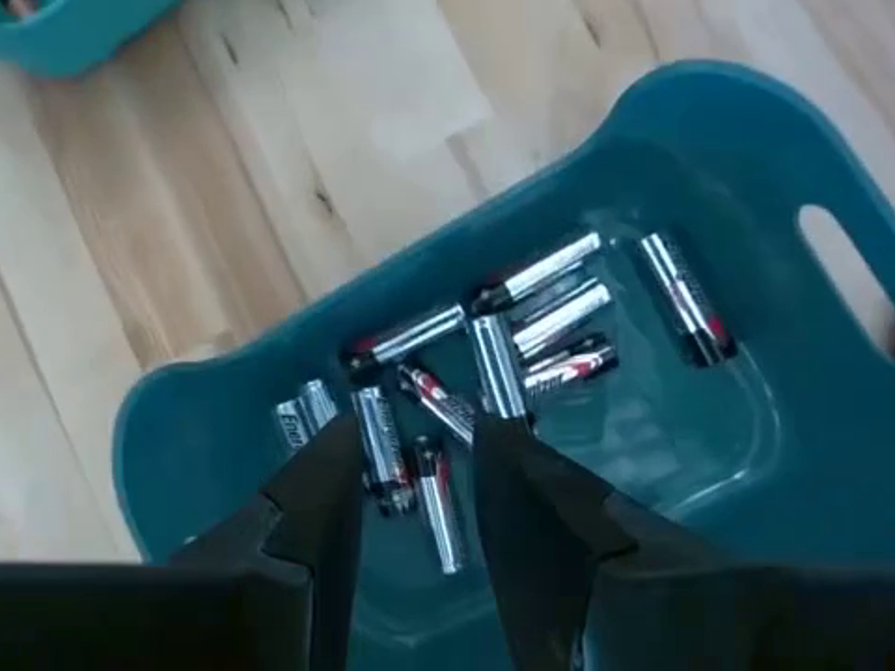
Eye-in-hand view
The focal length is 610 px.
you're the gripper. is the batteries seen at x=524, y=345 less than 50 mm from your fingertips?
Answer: no
